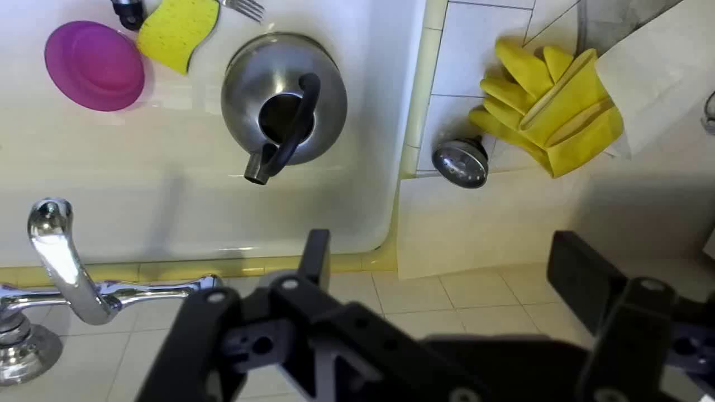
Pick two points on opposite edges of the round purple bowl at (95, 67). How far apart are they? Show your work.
Actual size ~ 12.1 cm
Edge pixels: (76, 102), (113, 29)
Size in pixels = sqrt((113 - 76)**2 + (102 - 29)**2) = 82 px
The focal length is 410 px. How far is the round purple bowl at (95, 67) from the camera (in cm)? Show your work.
Distance = focal length * actual size / size in pixels = 410 * 12.1 / 82 = 60.5 cm
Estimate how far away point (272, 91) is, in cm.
55.5
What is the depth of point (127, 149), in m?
0.66
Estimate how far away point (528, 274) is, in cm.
69.5
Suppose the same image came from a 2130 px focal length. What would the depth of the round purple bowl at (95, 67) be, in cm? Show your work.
Distance = focal length * actual size / size in pixels = 2130 * 12.1 / 82 = 314.3 cm
